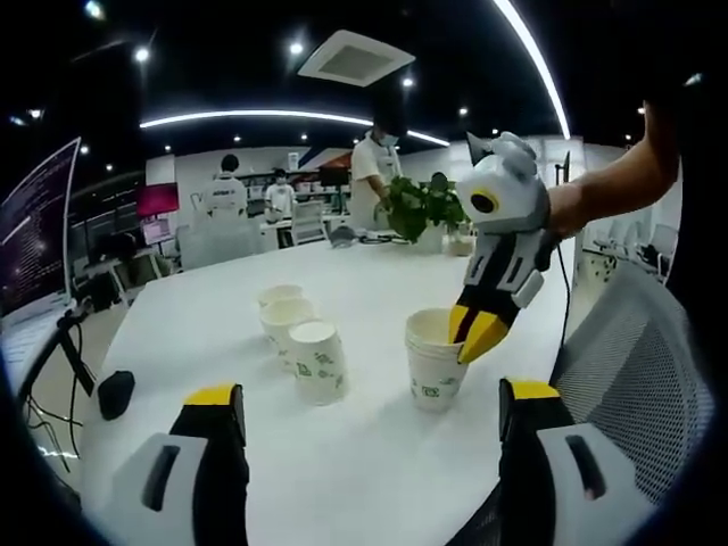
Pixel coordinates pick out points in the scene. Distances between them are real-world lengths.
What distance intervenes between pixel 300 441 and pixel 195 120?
4.920m

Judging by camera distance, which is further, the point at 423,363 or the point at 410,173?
the point at 410,173

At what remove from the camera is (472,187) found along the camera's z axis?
7.19 inches

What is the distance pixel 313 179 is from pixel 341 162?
48.48 inches

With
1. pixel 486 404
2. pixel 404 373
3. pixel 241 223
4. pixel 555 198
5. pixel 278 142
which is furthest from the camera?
pixel 278 142

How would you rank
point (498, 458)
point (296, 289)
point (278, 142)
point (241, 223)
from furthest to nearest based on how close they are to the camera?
point (278, 142) → point (241, 223) → point (296, 289) → point (498, 458)

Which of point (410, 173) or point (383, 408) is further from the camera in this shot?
point (410, 173)

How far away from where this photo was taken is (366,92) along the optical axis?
10.496 feet

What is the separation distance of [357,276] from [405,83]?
355.8cm

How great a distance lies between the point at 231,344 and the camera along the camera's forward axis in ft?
1.182

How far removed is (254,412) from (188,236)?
1047 millimetres

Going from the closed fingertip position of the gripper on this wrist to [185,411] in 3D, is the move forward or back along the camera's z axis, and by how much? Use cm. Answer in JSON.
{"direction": "back", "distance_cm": 6.3}

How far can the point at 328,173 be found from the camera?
4060 mm

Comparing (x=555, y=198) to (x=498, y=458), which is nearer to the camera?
(x=498, y=458)

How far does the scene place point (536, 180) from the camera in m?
0.165

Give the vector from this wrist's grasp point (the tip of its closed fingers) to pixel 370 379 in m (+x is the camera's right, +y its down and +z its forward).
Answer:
(0.003, 0.086, 0.161)

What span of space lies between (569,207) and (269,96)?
4.026 meters

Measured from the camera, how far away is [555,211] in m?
0.175

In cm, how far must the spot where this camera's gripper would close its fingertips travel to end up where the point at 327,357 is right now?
12.4

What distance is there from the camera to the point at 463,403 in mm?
229

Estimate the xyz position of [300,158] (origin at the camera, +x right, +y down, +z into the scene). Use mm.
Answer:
(-1716, -2841, 5362)

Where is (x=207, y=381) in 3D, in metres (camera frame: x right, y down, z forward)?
(-0.233, 0.157, 0.261)

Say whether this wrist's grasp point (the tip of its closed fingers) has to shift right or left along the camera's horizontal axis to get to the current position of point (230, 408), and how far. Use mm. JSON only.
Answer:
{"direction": "left", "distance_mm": 53}

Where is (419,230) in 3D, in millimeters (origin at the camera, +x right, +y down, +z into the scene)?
(187, -159, 886)

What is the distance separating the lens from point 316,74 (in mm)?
1977

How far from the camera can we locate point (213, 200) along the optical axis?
6.203ft

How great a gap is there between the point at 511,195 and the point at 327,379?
9.95 inches
